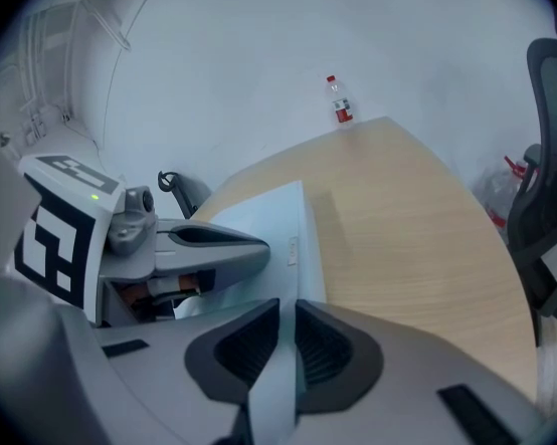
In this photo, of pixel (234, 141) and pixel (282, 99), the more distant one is pixel (234, 141).
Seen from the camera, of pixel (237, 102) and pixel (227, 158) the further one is pixel (227, 158).
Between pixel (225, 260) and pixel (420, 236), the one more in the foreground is pixel (225, 260).
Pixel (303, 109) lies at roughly 60.1 centimetres from the camera.
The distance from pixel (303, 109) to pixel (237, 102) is 34.1 centimetres.
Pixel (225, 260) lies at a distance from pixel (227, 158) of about 99.0 centimetres.
